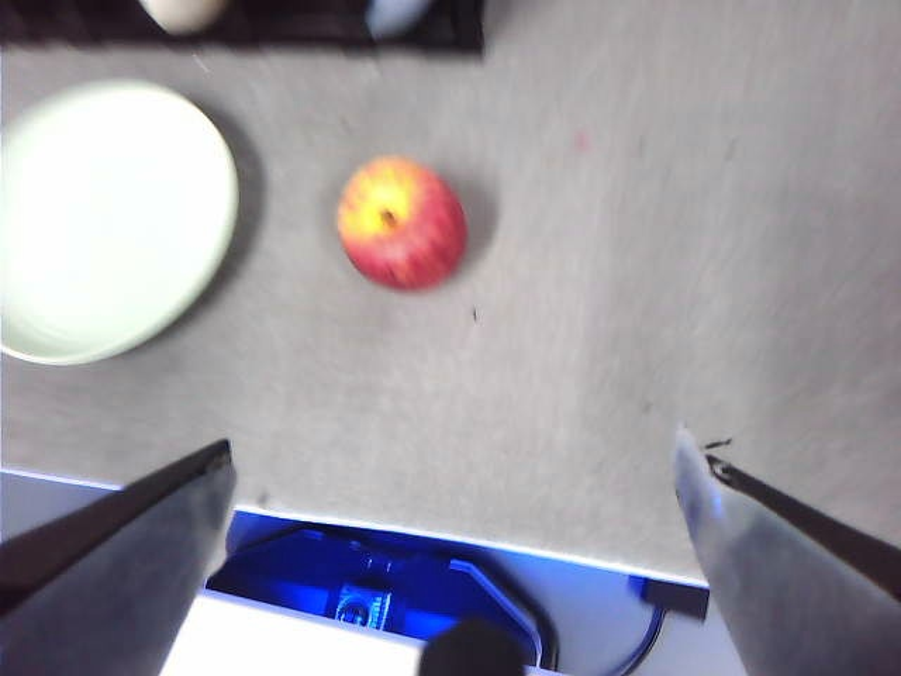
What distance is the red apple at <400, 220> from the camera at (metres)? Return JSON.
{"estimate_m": 0.339}
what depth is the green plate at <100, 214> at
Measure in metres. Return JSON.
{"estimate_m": 0.438}
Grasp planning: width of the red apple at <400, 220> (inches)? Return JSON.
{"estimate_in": 2.9}
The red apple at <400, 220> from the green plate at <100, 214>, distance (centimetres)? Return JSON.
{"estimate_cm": 23.8}
